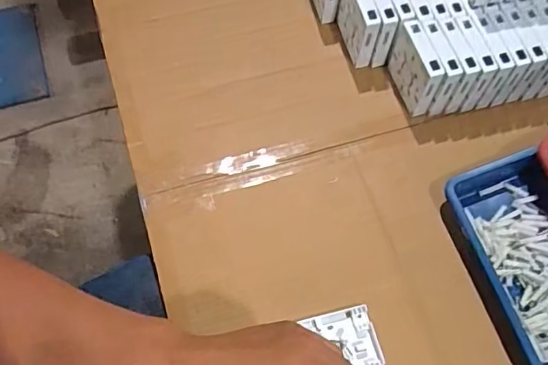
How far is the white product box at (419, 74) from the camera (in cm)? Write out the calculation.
Endpoints: (417, 20), (412, 117)
True span: about 12.3 cm
Span in the image = sqrt((417 - 412)^2 + (117 - 20)^2) = 97 px
Focal length: about 520 px
Distance from the camera = focal length * true span / span in the image = 520 * 12.3 / 97 = 65.9 cm
